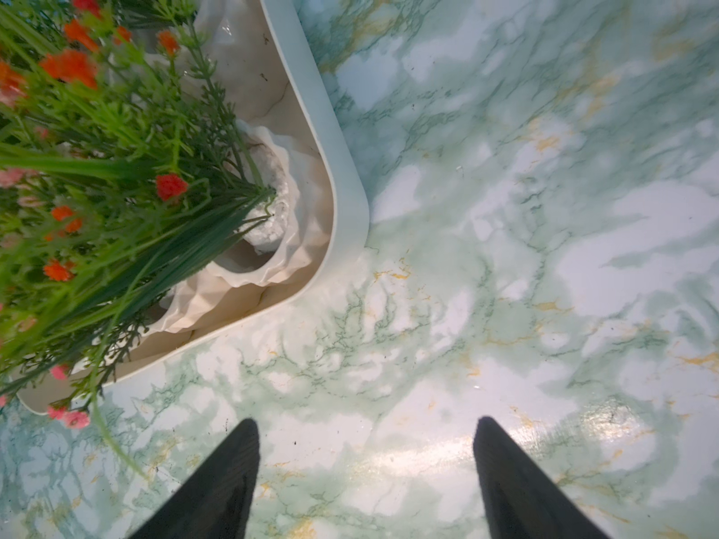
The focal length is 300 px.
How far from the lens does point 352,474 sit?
0.242 meters

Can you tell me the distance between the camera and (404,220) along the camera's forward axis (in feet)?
0.710

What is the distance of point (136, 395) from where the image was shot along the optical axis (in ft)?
1.047

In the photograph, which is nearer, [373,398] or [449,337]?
[449,337]

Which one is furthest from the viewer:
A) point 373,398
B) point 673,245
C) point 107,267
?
point 373,398

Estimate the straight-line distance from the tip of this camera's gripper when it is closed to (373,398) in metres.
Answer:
0.143

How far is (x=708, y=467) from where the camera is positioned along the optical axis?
0.167 meters

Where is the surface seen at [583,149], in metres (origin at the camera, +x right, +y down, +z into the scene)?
(0.133, -0.067, 0.179)

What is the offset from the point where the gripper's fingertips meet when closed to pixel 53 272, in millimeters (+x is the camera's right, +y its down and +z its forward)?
(-104, -48, 5)

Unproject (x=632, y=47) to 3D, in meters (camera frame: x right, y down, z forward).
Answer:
(0.154, -0.118, 0.168)

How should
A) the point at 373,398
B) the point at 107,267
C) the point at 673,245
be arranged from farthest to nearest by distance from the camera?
the point at 373,398 → the point at 673,245 → the point at 107,267

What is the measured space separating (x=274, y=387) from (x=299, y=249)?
0.149 meters

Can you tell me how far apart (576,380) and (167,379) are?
13.79 inches

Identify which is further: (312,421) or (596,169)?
(312,421)

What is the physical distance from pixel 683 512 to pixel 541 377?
0.314ft

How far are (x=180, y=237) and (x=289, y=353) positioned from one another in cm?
15.2

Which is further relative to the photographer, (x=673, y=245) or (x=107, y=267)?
(x=673, y=245)

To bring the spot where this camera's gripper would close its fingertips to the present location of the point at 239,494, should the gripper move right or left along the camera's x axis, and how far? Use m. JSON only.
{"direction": "left", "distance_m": 0.033}

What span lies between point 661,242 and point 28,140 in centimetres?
30.4

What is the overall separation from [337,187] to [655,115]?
0.595 ft

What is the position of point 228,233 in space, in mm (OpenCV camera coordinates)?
(-67, -17, 153)

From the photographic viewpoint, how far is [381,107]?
0.714 feet

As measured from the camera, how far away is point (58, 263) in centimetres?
10.2

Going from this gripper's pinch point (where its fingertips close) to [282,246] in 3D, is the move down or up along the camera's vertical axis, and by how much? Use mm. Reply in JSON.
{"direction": "up", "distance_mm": 60}

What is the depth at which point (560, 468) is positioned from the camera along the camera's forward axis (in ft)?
0.630

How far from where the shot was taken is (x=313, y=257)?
0.576 feet

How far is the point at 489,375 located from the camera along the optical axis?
20.3 centimetres
